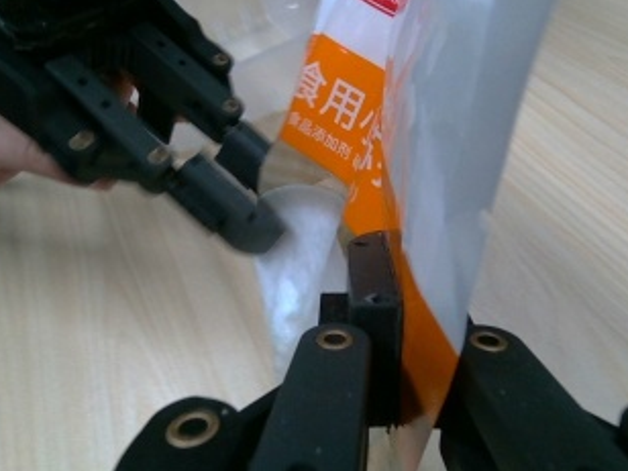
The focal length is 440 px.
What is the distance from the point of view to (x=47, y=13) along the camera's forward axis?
15.2cm

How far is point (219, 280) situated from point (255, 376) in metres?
0.06

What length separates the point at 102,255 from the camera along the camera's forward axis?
0.894 ft

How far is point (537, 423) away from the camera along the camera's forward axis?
0.05m

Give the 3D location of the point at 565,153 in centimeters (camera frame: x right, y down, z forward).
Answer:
(14.5, -4.7, 24.6)

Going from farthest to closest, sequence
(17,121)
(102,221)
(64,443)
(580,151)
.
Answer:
1. (102,221)
2. (580,151)
3. (64,443)
4. (17,121)

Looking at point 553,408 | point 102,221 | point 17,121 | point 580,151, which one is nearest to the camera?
point 553,408

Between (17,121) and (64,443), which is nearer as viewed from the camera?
(17,121)

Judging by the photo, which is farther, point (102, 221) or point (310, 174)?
point (102, 221)

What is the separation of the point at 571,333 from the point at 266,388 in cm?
13.7

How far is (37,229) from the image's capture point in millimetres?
299

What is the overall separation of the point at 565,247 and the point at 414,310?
177mm

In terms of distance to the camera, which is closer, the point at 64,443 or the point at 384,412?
the point at 384,412

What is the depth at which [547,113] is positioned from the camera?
268 millimetres

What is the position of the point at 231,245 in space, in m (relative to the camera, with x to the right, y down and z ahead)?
(-0.030, 0.004, 0.167)

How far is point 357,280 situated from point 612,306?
164mm

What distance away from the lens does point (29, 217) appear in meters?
0.31

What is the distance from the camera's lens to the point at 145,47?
0.17m

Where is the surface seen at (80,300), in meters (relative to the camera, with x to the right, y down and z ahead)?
(-0.130, 0.036, 0.254)

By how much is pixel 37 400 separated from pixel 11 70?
159 millimetres

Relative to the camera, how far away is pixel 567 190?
23.1cm

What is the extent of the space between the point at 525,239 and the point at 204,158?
160 millimetres

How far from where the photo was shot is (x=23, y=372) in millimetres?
234
